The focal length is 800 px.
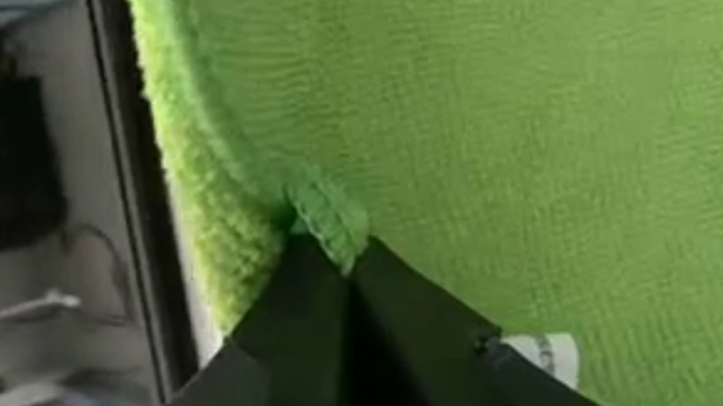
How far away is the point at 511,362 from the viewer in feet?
0.23

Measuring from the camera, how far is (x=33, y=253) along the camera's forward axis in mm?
2441

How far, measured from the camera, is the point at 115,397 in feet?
7.33

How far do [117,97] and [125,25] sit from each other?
35mm

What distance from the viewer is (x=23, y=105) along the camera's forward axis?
2.25 meters

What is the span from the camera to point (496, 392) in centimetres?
6.6

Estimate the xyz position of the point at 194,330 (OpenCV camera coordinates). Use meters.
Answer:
(-0.084, 0.063, 0.396)

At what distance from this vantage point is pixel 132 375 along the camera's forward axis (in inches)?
88.21

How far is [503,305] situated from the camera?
143 mm

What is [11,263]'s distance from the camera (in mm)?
2476

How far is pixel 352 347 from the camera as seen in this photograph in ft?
0.28

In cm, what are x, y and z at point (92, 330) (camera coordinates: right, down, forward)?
(-79.9, 37.7, 233.7)

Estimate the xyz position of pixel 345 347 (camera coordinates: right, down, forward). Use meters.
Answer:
(-0.002, 0.013, 0.076)
